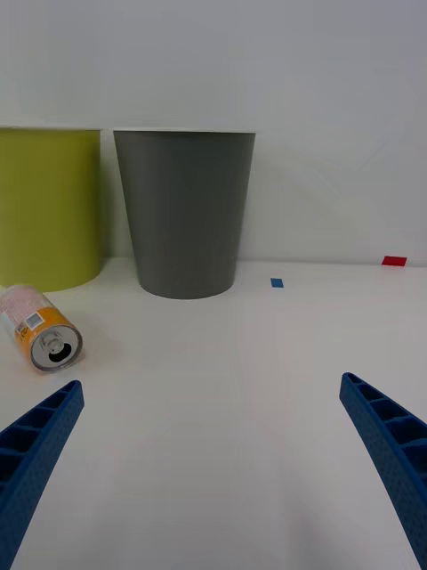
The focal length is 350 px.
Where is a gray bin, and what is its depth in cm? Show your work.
Position in the image: (184, 208)
Endpoints: (181, 297), (184, 132)
Size in pixels = √((184 - 181)² + (297 - 132)²) = 165 px
Physical size ≈ 22.3 cm
Depth = focal length × physical size / size in pixels = 350 × 22.3 / 165 = 47.3 cm
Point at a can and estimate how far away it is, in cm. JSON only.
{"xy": [44, 337], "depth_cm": 33.5}
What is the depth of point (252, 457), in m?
0.264
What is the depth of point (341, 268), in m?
0.647
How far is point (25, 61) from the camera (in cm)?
55.1
